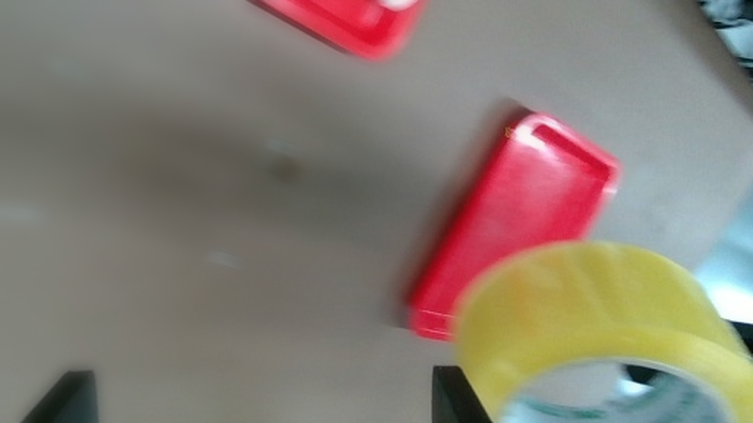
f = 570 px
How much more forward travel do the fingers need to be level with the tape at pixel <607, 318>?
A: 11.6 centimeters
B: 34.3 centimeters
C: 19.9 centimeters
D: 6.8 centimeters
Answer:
D
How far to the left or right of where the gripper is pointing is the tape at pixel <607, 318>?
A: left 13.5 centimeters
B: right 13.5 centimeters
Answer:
B
